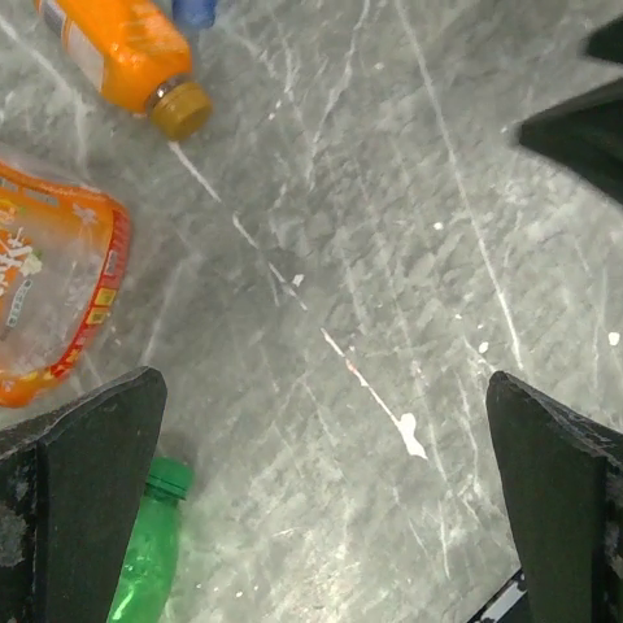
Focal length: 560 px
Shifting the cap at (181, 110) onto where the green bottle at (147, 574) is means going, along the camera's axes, 0.7 cm to the left, 27.7 cm down and 4.2 cm back.
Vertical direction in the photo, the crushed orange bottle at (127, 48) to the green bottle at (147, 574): down.
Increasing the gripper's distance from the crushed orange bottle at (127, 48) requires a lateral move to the right.
